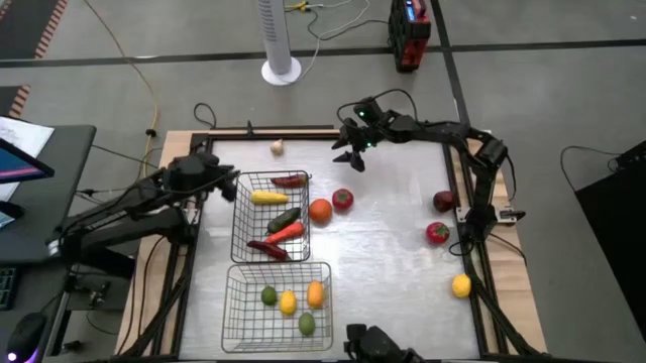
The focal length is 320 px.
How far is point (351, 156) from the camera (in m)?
0.96
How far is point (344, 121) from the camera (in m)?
1.02
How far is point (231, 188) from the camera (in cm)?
83.5
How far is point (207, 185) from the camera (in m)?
0.85
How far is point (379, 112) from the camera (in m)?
0.90
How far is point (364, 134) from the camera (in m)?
0.96
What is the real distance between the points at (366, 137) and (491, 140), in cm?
33.3
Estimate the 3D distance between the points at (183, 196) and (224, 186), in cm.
10.3
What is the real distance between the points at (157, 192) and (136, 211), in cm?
7.2
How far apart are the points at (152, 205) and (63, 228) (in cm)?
19.5
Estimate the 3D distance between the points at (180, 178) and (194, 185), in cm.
7.5
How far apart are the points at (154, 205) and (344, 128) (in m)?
0.54
